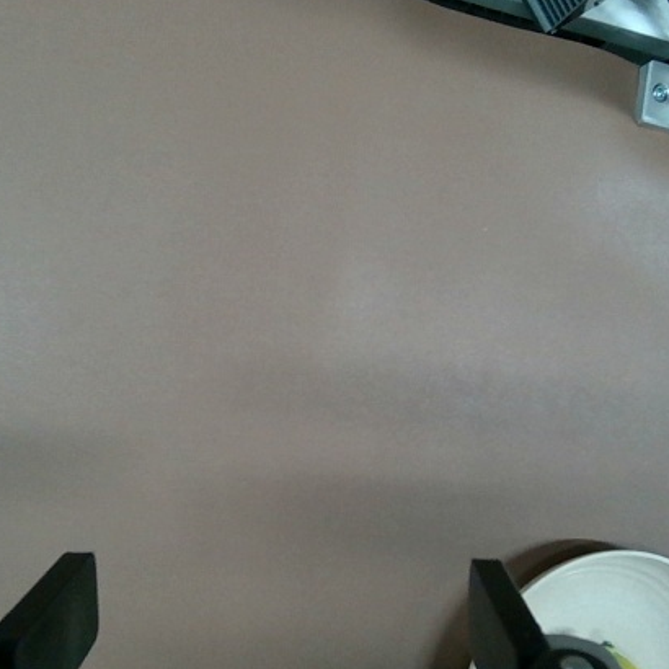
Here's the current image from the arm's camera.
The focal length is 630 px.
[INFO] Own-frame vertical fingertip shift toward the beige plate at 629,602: Down
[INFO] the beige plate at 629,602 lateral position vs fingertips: Right: 20.5 centimetres
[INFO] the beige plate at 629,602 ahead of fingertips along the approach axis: 22.6 centimetres
